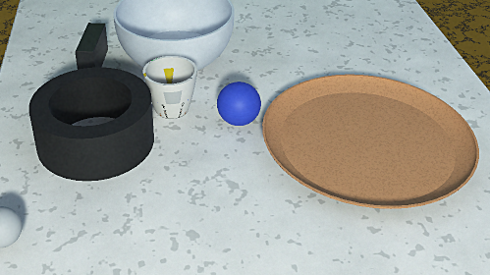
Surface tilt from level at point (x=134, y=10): 81°
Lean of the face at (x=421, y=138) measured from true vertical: 90°
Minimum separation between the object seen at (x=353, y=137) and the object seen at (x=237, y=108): 6 millimeters
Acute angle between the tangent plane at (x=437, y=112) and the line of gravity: 61°
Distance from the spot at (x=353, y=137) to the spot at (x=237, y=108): 113 millimeters
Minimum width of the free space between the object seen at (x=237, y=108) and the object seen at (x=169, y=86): 25 millimeters
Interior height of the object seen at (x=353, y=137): 11 millimeters
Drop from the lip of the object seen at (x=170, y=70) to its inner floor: 44 millimeters
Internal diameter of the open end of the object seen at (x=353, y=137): 189 millimeters
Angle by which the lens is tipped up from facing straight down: 51°
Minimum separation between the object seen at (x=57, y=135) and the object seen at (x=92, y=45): 49 millimeters
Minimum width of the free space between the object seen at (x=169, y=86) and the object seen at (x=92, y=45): 73 millimeters
